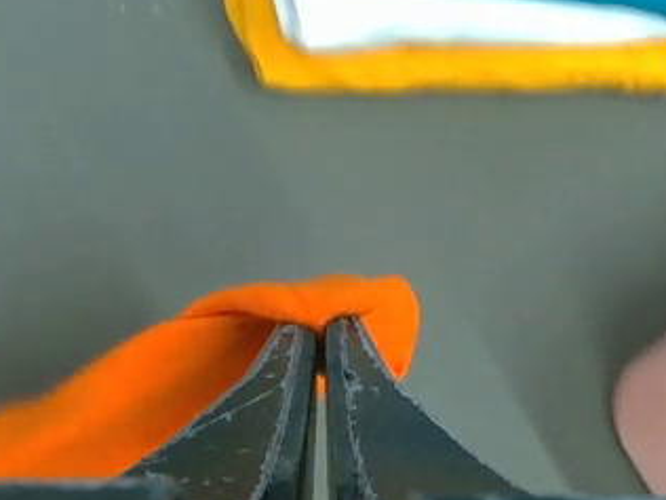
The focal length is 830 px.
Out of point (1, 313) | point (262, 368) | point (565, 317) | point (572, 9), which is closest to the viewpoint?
point (262, 368)

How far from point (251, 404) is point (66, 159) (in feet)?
0.670

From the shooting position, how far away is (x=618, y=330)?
0.318 m

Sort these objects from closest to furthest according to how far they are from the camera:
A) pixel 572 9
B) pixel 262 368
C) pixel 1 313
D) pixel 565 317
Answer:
pixel 262 368 → pixel 1 313 → pixel 572 9 → pixel 565 317

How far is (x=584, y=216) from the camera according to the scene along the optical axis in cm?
32.6

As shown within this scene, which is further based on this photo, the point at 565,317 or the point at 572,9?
the point at 565,317

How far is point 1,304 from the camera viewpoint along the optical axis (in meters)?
0.265

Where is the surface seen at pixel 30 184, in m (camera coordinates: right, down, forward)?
(-0.101, -0.022, 0.276)

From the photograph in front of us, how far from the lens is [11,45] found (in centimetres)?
28.5

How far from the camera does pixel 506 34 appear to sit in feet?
0.945

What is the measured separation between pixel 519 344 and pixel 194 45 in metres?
0.163

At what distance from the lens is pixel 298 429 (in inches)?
3.73

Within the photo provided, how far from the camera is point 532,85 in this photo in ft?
1.052

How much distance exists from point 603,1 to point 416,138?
0.273 feet

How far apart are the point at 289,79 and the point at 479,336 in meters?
0.116

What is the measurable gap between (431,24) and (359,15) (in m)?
0.026

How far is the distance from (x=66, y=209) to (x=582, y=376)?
19.5 centimetres

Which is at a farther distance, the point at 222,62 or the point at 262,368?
the point at 222,62

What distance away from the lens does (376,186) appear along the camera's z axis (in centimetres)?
30.7

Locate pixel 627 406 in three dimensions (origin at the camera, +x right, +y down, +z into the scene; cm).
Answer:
(10.5, 5.5, 29.5)

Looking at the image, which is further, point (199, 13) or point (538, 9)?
point (199, 13)

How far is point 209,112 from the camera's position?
0.297 metres

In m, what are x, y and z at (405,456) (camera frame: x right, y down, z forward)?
(0.007, 0.021, 0.085)
